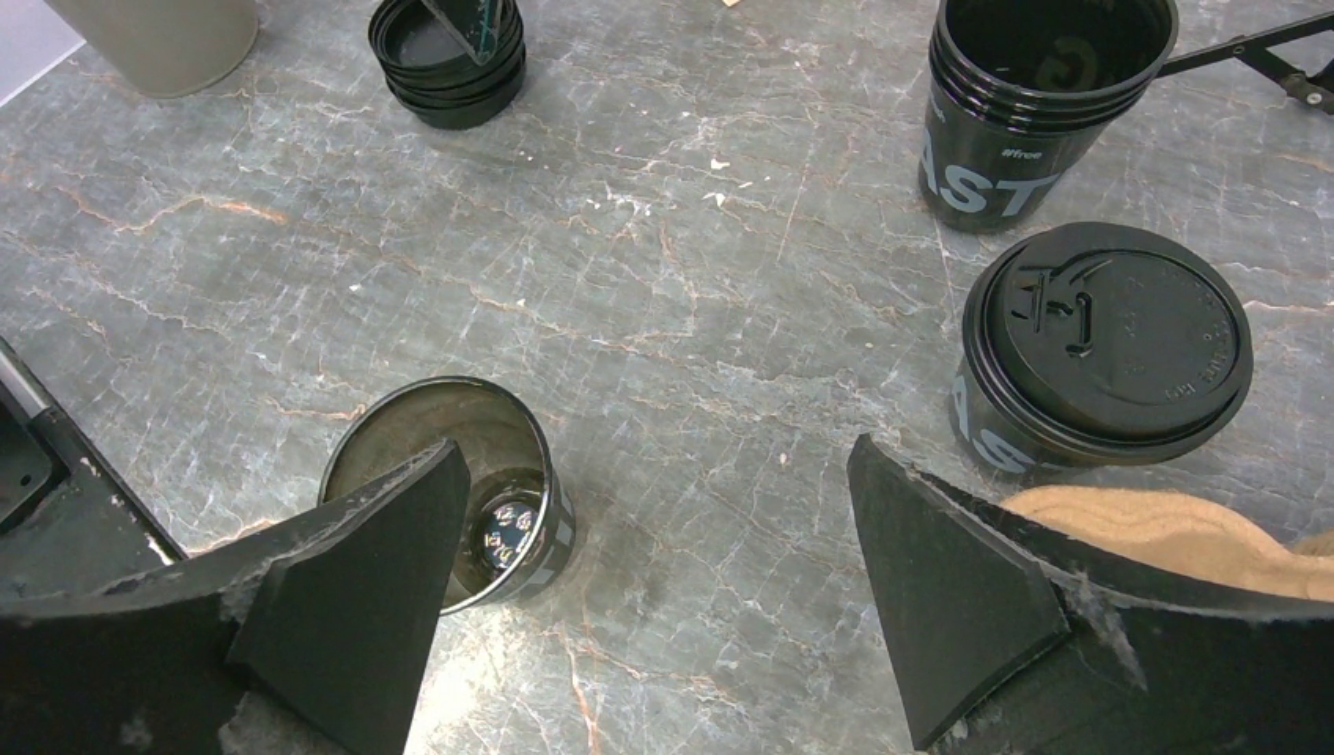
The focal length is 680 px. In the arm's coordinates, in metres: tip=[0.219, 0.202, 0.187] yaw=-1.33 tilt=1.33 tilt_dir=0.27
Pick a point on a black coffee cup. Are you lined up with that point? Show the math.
Black coffee cup: at (1043, 63)
Spot straight below the gripper: (710, 580)
Error right in the image ≈ 0.173 m
Error up in the image ≈ 0.227 m
Image right, in the arm's axes = (cos(yaw), sin(yaw)) = (cos(-1.33), sin(-1.33)) = (0.238, -0.971)
Image up, in the arm's axes = (-sin(yaw), cos(yaw)) = (0.971, 0.238)
Move = error right * image right + error up * image up = 0.173 * (0.238, -0.971) + 0.227 * (0.971, 0.238) = (0.262, -0.114) m
Goal = tip + move = (0.219, 0.202) + (0.262, -0.114) = (0.481, 0.088) m
Length of the move = sqrt(0.262^2 + (-0.114)^2) = 0.286 m
Lined up (within 0.02 m)? 0.286 >= 0.02, so no
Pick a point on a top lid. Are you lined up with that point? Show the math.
Top lid: at (1119, 329)
Spot straight below the gripper: (710, 580)
Error right in the image ≈ 0.147 m
Error up in the image ≈ 0.063 m
Image right, in the arm's axes = (cos(yaw), sin(yaw)) = (cos(-1.33), sin(-1.33)) = (0.238, -0.971)
Image up, in the arm's axes = (-sin(yaw), cos(yaw)) = (0.971, 0.238)
Move = error right * image right + error up * image up = 0.147 * (0.238, -0.971) + 0.063 * (0.971, 0.238) = (0.096, -0.128) m
Goal = tip + move = (0.219, 0.202) + (0.096, -0.128) = (0.315, 0.074) m
Length of the move = sqrt(0.096^2 + (-0.128)^2) = 0.160 m
Lined up (within 0.02 m)? 0.160 >= 0.02, so no
